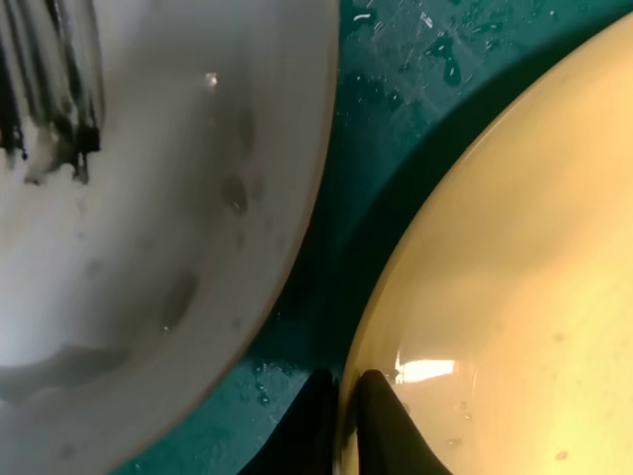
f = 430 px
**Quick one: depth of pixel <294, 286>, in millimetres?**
98 mm

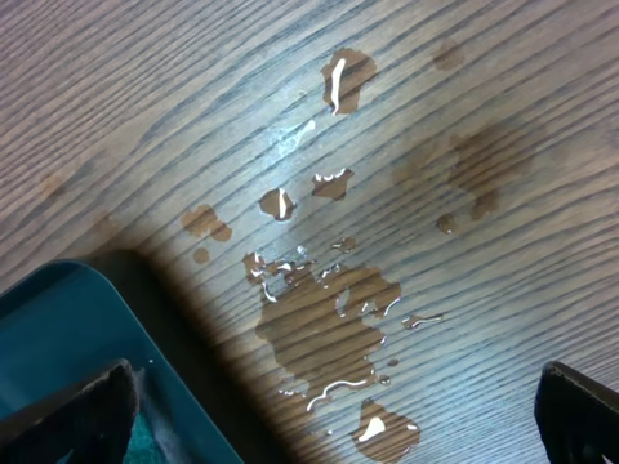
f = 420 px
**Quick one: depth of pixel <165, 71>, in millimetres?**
207 mm

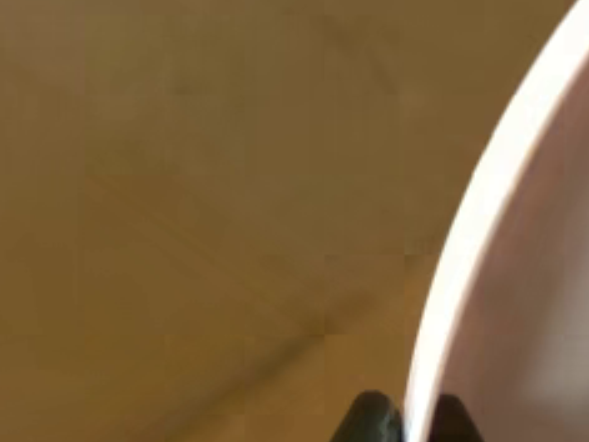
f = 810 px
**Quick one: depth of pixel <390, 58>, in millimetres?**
542 mm

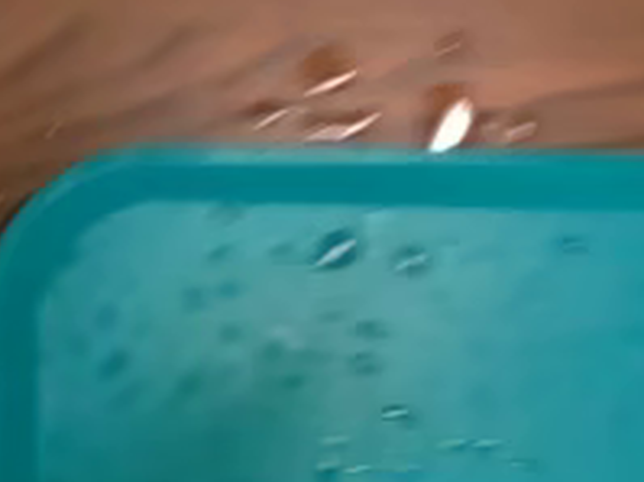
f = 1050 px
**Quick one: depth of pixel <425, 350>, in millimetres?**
320 mm

